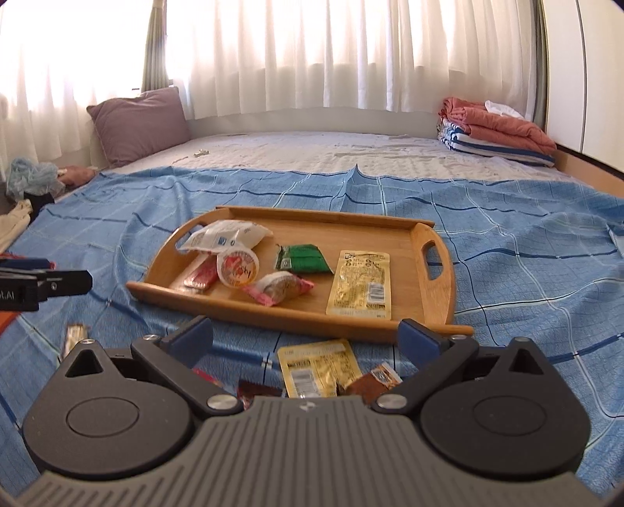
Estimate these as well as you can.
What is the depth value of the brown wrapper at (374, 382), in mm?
It's roughly 199 mm from the lens.
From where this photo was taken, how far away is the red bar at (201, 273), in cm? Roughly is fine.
Estimated at 34 cm.
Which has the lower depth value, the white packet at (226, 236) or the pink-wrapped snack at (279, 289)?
The pink-wrapped snack is closer to the camera.
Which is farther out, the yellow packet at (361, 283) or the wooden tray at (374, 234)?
The wooden tray is more distant.
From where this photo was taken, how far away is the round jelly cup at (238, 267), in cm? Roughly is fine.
The round jelly cup at (238, 267) sits about 32 cm away.
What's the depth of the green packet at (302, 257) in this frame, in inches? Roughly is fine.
Depth: 13 in.
